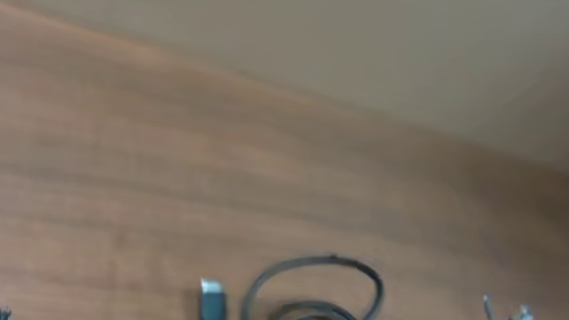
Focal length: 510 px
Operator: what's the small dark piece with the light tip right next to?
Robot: a looped dark cable
Operator: Estimate the true distance between point column 25, row 185 and the plain beige wall @ column 384, row 5. (in centimeters)
Robot: 45.0
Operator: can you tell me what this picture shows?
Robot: a blurry view of a brown wood-look surface with a looped dark cable and a small dark piece with a light tip at the bottom, and a plain grayish-beige area at the top.
Operator: Check whether the distance from the camera to the plain beige wall @ column 384, row 5 exceeds 30 cm. Yes or no?
Robot: Yes.
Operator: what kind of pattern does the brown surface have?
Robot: streaky wood grain
